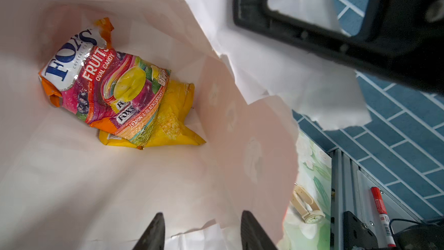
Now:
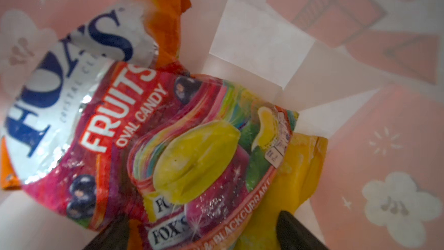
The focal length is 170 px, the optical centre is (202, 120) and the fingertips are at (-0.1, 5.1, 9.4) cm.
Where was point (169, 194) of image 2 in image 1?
[123, 98]
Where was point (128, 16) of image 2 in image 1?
[94, 31]
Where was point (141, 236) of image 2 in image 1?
[112, 121]
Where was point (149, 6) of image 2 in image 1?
[100, 28]
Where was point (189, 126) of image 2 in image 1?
[124, 70]
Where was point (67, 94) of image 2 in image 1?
[77, 56]
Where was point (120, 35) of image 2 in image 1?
[92, 38]
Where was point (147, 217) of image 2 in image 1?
[114, 112]
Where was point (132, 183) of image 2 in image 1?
[104, 100]
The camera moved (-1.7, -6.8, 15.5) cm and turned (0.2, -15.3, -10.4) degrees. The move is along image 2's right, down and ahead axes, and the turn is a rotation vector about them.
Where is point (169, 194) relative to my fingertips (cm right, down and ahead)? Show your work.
Same point in image 1: (123, 98)
Lens distortion: small, but non-square pixels can throw off triangulation
Depth ≈ 8.7 cm
Right of the camera ≈ -1.6 cm
Down from the camera ≈ 3.5 cm
From the fingertips = (right, down, depth) - fingertips = (-1.6, 3.5, 8.7) - (-0.1, 5.1, 9.4) = (-1.5, -1.6, -0.7) cm
Would closing now pinch that exact spot? maybe
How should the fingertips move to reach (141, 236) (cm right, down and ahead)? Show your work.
Same point in image 1: (112, 121)
Lens distortion: small
Corrected for the turn = (112, 121) rotated by (-0.2, 15.3, 10.4) degrees = (165, 111)
Shift in y = 111 - 236 = -125 px
Pixels from centre = 111 - 120 = -9 px
Depth = (focal length × move down - pixels from centre × move ahead) / shift = (170 × (-6.8) - (-9) × 15.5) / (-125) = (-1156 - (-139.5)) / (-125) = -1016.5 / (-125) = 8.1 cm
Right of the camera ≈ -2.9 cm
Down from the camera ≈ 5.1 cm
From the fingertips = (right, down, depth) - fingertips = (-2.9, 5.1, 8.1) - (-0.1, 5.1, 9.4) = (-2.8, 0.0, -1.3) cm
Would closing now pinch that exact spot? maybe
